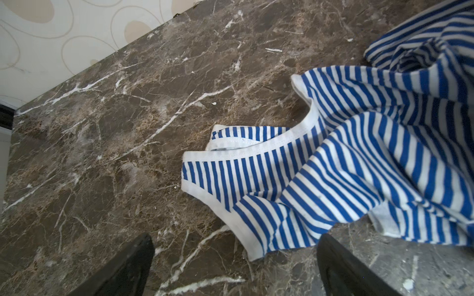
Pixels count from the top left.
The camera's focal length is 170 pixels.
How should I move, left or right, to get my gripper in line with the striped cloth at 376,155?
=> Right, judging by the image.
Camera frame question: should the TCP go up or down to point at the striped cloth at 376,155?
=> Move up in the image.
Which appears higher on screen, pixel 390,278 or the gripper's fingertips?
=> In the photo, the gripper's fingertips appear higher than pixel 390,278.
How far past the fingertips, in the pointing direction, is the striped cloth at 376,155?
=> It's 6.2 centimetres.
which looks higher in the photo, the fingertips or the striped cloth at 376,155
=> The striped cloth at 376,155 is higher in the photo.
